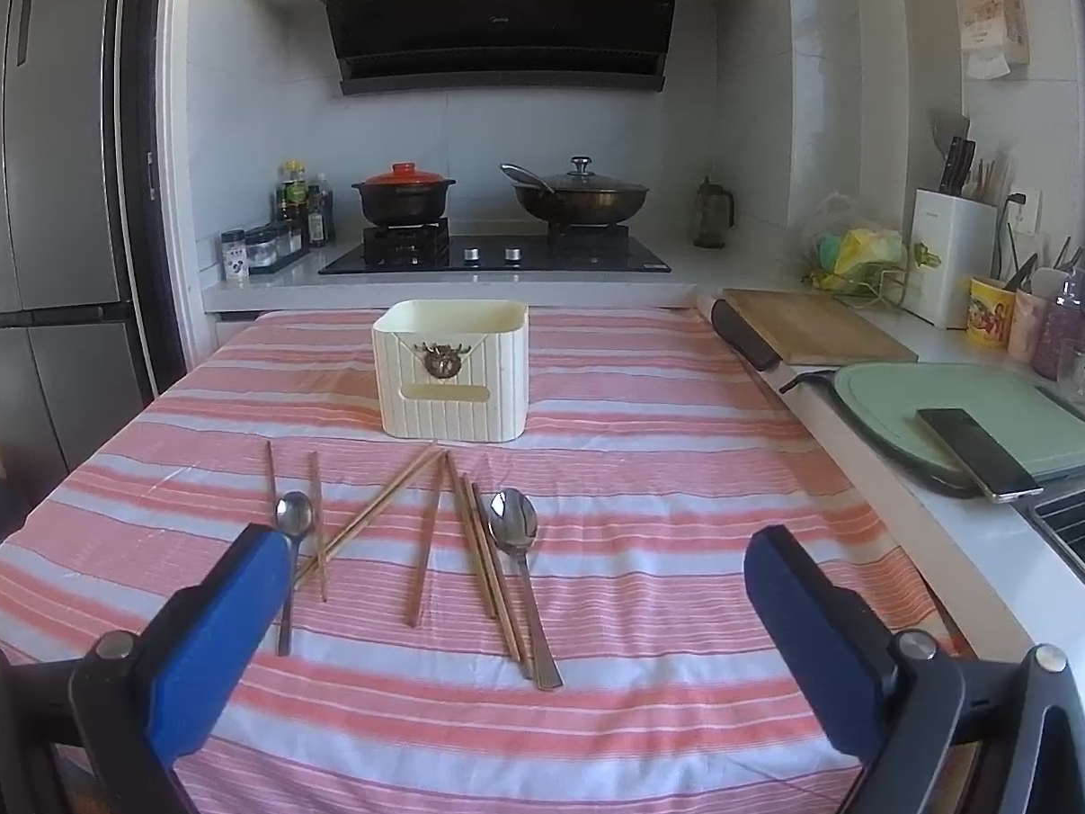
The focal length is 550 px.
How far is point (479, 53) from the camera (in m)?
1.284
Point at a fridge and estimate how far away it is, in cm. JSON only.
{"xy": [47, 303], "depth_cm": 100.4}
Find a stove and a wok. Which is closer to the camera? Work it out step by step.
Stove: at (422, 245), depth ≈ 126.7 cm
Wok: at (576, 197), depth ≈ 115.1 cm
Depths: 115.1 < 126.7
Answer: wok
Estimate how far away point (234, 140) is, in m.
1.131
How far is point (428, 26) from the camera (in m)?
1.208
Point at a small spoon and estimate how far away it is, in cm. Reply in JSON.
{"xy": [291, 514], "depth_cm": 44.5}
